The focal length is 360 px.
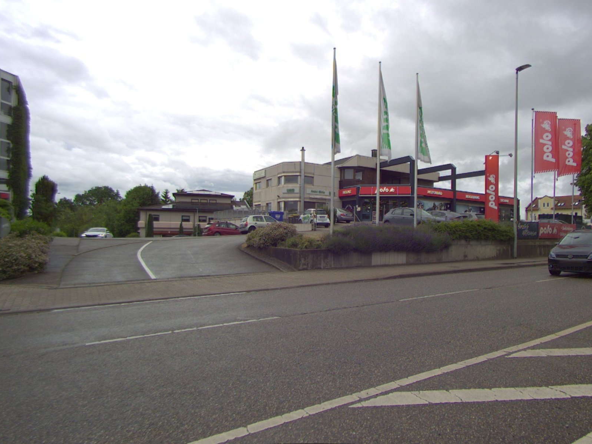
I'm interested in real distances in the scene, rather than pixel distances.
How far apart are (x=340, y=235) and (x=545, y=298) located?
24.3 feet

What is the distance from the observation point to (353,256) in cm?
1435

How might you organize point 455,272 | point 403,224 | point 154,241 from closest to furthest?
point 455,272 < point 403,224 < point 154,241

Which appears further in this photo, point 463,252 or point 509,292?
point 463,252

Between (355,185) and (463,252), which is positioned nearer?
(463,252)

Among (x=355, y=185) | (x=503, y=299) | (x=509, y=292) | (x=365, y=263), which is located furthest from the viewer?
(x=355, y=185)

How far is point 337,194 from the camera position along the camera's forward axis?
143 ft

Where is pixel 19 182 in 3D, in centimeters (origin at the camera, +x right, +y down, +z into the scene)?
(-2143, -294, 2942)

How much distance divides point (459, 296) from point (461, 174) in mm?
46799

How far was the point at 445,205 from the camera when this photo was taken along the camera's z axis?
4297 centimetres

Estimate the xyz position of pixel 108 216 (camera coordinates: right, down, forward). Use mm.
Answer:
(-40605, -1214, 81475)

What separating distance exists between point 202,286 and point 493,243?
1624cm

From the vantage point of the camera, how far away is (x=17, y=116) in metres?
29.1

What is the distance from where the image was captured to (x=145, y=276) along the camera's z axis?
10821 mm

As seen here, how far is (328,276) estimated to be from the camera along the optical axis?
11.5 metres

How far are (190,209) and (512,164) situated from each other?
60.2m

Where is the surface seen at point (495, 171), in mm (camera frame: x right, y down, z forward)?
(11660, -2861, 20790)

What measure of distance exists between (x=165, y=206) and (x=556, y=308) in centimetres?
6906

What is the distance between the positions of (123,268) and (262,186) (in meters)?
34.5

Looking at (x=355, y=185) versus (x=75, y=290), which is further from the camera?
(x=355, y=185)

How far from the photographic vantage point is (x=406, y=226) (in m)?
16.1

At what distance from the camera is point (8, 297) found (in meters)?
8.15

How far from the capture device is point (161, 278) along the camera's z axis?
10577mm
